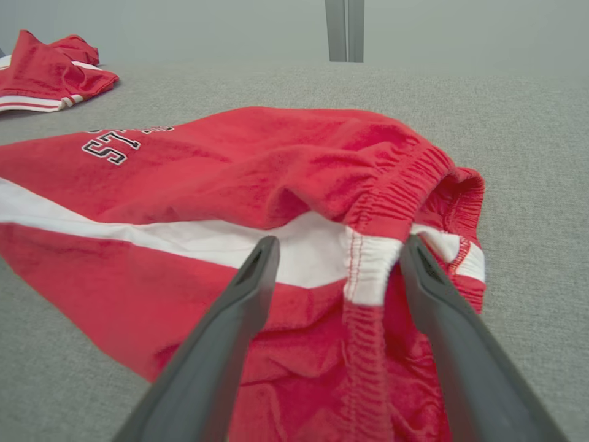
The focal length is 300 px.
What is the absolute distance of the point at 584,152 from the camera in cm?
20.3

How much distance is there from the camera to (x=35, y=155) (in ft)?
0.683

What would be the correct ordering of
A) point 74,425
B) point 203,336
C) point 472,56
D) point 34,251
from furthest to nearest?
point 472,56
point 34,251
point 74,425
point 203,336

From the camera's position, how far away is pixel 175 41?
0.740 meters

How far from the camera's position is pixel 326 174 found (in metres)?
0.119

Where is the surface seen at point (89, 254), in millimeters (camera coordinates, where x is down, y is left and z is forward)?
(20, 120, 189)

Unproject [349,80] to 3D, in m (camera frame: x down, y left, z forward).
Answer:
(-0.151, -0.058, 0.318)

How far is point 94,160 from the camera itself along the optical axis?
8.34 inches

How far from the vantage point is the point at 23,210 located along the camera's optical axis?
200mm

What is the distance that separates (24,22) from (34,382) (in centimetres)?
105.3

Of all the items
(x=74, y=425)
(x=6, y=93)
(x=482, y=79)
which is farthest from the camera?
(x=6, y=93)

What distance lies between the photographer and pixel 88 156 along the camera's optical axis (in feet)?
0.694

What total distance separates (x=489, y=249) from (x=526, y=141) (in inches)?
4.64

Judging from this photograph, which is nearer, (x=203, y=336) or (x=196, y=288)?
(x=203, y=336)

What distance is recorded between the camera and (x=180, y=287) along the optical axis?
6.31 inches

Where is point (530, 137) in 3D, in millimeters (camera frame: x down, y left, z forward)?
(-67, -188, 221)

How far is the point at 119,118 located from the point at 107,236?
0.604 feet

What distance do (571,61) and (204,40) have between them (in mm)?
774

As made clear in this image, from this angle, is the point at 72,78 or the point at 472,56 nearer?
the point at 72,78

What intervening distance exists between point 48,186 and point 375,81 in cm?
29.2

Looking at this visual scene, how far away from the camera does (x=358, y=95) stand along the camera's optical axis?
0.290 m

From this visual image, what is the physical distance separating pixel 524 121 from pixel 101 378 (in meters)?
0.344

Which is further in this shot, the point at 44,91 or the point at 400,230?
the point at 44,91
